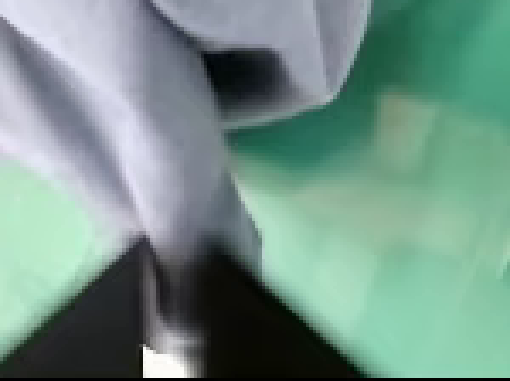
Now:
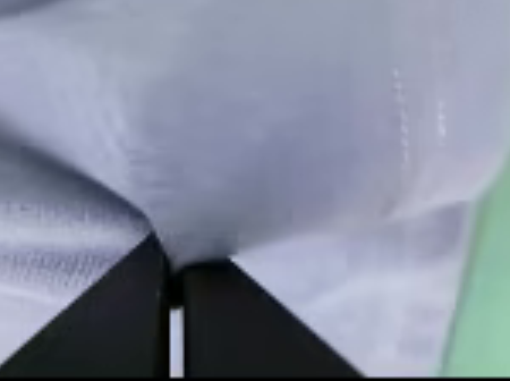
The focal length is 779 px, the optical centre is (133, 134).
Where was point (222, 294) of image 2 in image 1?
on the gripper
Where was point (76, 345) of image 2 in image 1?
on the gripper
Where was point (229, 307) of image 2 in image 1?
on the gripper
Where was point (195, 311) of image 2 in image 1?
on the gripper
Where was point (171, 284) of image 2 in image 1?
on the gripper
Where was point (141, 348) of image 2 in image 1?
on the gripper
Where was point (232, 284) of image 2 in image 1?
on the gripper
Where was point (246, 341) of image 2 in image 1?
on the gripper
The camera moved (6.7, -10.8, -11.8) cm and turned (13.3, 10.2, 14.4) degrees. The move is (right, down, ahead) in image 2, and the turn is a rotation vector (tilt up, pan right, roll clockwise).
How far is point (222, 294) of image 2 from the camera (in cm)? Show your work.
Same point in image 1: it moves with the camera, so can't triangulate
Depth by eye ≈ 13.2 cm
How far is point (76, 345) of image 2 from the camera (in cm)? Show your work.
Same point in image 1: it moves with the camera, so can't triangulate
Depth by eye ≈ 11.2 cm
